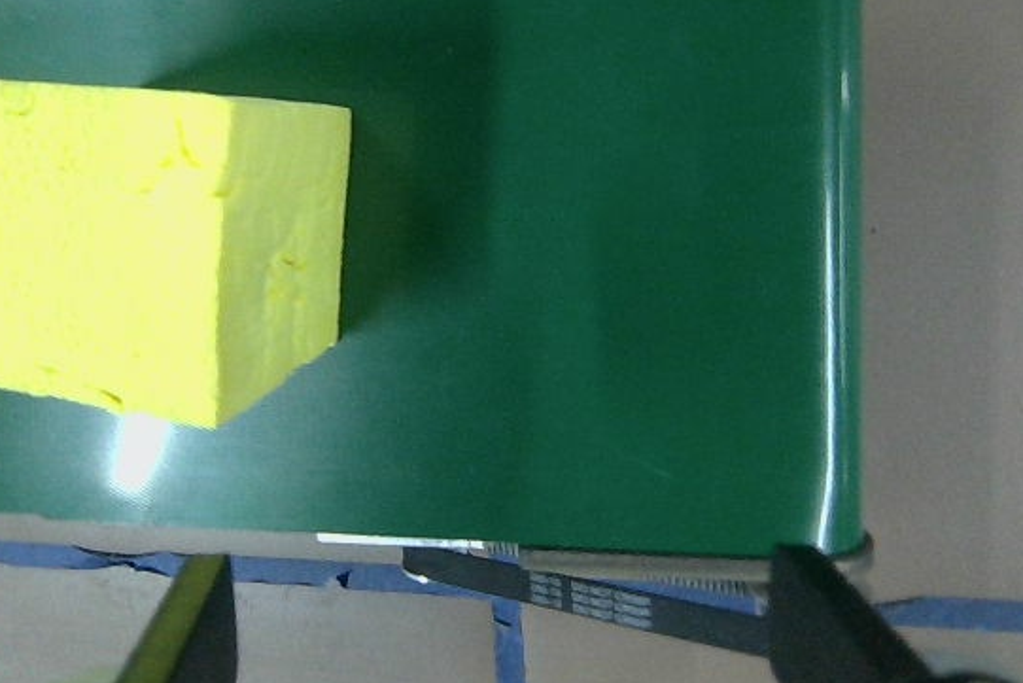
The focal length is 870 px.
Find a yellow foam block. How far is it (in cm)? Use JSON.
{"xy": [152, 233], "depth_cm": 15.7}
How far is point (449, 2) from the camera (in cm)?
19.7
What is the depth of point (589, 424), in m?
0.20
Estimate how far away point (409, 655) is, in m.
0.30
